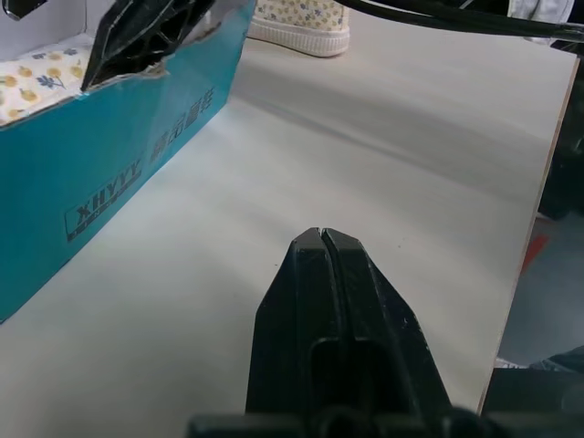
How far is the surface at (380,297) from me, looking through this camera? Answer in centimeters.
6.8 centimeters.
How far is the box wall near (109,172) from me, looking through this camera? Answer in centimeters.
16.1 centimeters.
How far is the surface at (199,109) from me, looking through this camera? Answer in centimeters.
24.1 centimeters.
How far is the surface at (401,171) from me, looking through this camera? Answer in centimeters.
26.0 centimeters.
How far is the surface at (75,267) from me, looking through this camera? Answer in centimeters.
16.7 centimeters.
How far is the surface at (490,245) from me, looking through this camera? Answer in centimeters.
21.8 centimeters.
